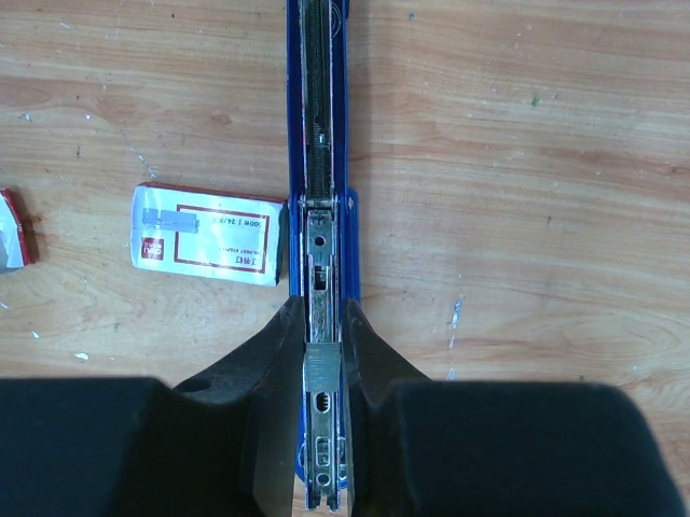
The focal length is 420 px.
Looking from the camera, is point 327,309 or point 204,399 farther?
point 327,309

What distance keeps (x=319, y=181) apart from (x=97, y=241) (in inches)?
4.70

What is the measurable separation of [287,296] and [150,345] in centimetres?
7.6

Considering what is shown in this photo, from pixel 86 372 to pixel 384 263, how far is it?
164mm

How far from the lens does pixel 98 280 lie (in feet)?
0.68

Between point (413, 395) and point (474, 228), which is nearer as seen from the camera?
point (413, 395)

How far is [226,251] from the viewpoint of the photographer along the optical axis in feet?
0.63

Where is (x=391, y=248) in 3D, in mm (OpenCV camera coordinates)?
(24, -4, 200)

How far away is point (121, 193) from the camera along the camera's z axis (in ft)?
0.66

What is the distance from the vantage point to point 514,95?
0.19 meters

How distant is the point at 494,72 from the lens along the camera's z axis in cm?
18.6

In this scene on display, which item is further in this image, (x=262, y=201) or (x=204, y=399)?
(x=262, y=201)

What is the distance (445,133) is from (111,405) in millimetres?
184

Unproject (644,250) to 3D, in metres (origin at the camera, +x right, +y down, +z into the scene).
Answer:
(0.143, -0.003, 0.196)

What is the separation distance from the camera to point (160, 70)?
0.19 meters

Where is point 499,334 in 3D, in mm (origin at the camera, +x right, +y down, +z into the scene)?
(77, 39, 205)

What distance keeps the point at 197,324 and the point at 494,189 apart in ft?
0.52

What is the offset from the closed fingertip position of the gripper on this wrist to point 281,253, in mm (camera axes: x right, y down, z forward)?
(-22, -21, 48)

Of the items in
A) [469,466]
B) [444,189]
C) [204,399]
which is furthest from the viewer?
[444,189]

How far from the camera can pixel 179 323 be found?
0.21m

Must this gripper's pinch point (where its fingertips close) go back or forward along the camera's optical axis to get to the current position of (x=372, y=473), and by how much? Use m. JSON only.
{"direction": "back", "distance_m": 0.096}

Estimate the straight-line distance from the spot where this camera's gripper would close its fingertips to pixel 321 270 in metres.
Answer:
0.03

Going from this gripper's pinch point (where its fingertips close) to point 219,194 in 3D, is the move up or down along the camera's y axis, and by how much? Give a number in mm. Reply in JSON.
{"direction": "up", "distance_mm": 47}

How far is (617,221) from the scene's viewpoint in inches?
7.64

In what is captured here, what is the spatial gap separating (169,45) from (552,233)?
19.7 centimetres

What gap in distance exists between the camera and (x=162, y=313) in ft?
0.69

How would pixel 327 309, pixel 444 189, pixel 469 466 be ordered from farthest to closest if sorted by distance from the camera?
pixel 444 189
pixel 327 309
pixel 469 466
